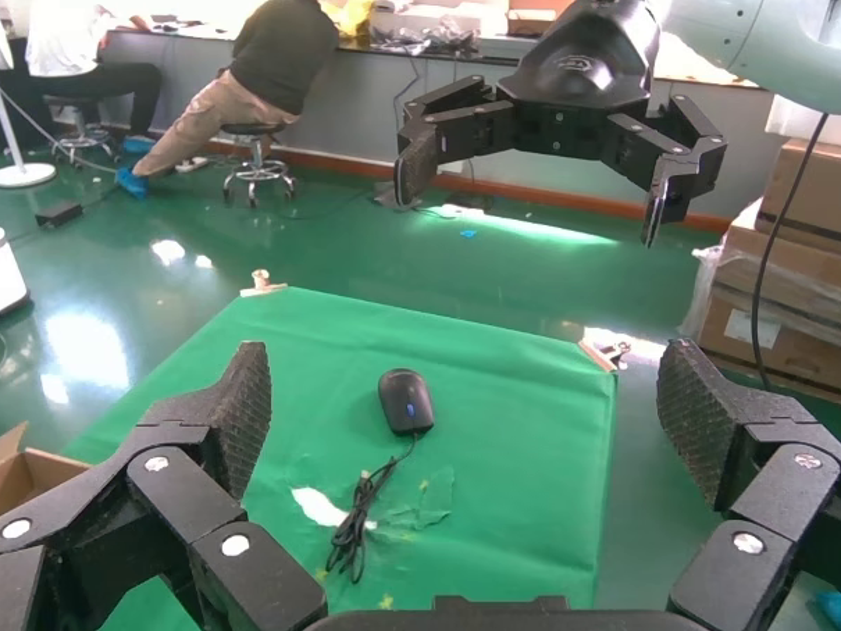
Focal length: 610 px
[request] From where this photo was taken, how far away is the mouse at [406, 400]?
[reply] 28.0in
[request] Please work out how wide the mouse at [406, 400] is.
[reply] 2.3in
